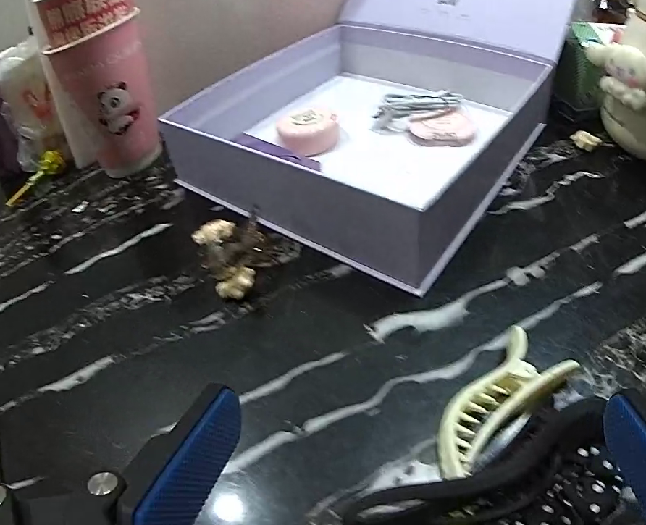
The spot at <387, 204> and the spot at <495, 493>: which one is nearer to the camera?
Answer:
Going with the spot at <495, 493>.
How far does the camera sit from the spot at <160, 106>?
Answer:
Roughly 40.0 cm.
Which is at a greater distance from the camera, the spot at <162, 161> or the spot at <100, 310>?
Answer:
It's the spot at <162, 161>.
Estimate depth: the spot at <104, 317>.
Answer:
Roughly 26.0 cm from the viewpoint.
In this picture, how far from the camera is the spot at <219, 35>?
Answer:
Close to 38.0 cm.
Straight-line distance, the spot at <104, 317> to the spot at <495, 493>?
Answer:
Just about 24.1 cm.
